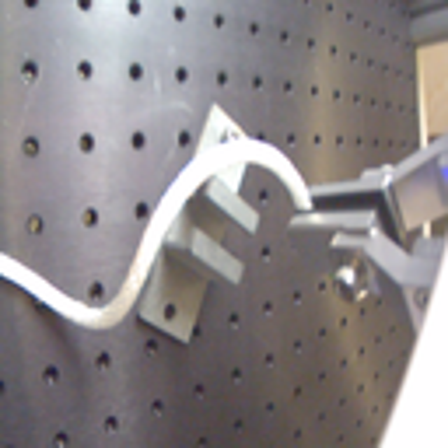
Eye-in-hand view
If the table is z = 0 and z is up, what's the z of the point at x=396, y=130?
0.0 centimeters
